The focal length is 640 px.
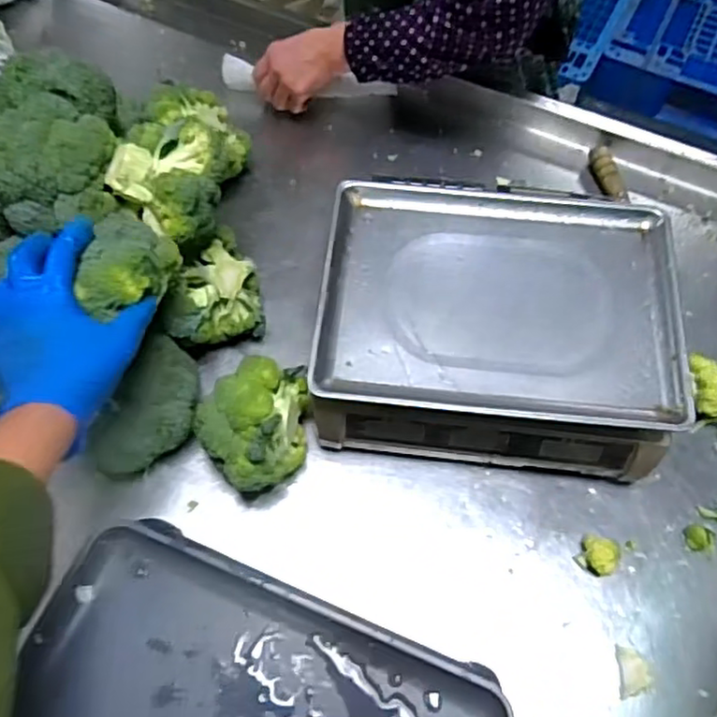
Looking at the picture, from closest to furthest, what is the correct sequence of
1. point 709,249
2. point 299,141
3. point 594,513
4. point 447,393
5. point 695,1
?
point 447,393, point 594,513, point 709,249, point 299,141, point 695,1

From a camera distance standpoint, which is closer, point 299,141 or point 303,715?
point 303,715

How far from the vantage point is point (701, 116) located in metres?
2.021

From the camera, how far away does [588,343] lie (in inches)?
23.82

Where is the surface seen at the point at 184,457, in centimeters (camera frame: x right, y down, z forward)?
(-17.9, 10.2, 66.3)

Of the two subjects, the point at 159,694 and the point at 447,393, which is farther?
the point at 447,393

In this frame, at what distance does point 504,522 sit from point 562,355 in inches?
6.97

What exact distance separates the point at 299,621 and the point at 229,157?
21.40 inches

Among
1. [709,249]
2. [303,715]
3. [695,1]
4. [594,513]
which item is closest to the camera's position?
[303,715]

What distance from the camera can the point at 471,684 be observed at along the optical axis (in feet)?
1.475

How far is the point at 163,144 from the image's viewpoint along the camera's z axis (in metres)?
0.613

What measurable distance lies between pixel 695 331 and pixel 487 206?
0.971 feet

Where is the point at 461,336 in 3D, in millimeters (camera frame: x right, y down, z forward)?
(98, -21, 608)

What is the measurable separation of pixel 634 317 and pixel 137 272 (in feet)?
1.489

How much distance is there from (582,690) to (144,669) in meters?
0.382

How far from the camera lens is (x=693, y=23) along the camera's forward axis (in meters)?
1.970

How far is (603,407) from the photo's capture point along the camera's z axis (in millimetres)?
571

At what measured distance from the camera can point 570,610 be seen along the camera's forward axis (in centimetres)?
60.3

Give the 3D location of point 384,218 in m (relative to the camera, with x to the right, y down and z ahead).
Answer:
(0.026, -0.144, 0.660)

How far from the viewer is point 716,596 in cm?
60.8

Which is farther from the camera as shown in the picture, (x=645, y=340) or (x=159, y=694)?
(x=645, y=340)

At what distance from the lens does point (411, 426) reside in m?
0.613

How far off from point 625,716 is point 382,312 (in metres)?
0.419
